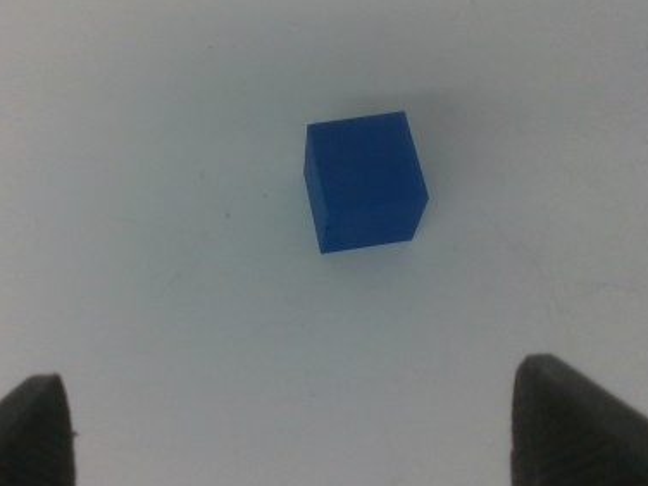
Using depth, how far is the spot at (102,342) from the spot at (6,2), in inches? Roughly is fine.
9 inches
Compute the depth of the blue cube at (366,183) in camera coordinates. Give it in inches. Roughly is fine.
14 inches
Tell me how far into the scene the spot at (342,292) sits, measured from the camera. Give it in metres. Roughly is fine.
0.40 metres
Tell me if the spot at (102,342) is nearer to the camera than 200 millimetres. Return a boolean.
false
